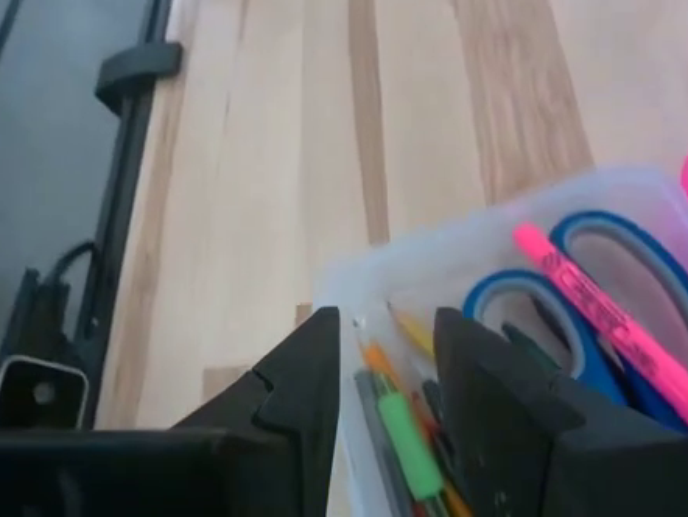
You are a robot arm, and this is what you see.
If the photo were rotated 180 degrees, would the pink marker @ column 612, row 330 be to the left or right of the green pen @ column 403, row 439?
left
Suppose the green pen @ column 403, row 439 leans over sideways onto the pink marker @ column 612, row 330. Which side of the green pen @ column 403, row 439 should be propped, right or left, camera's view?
right
